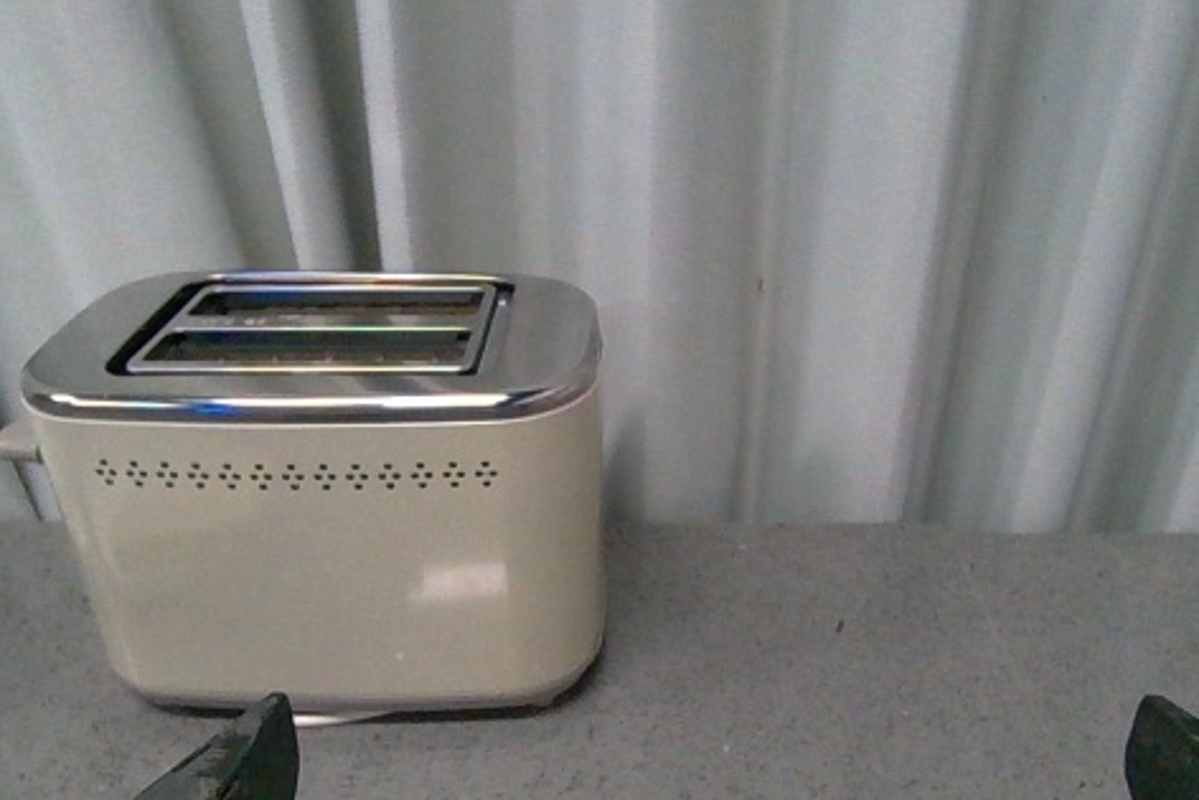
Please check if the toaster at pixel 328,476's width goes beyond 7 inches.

yes

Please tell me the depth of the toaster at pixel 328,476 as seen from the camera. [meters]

0.420 meters

